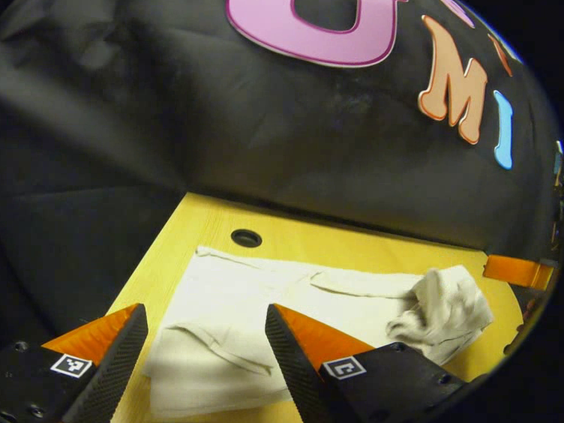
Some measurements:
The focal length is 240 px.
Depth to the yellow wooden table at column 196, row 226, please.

14.3 in

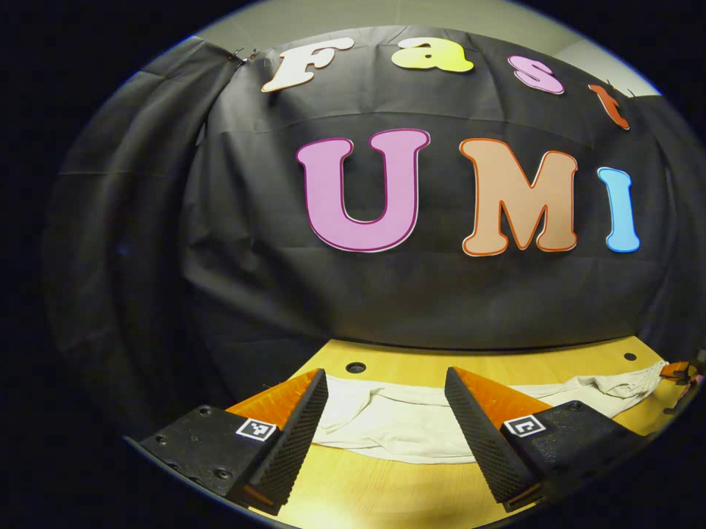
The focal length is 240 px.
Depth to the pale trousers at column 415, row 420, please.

11.8 in

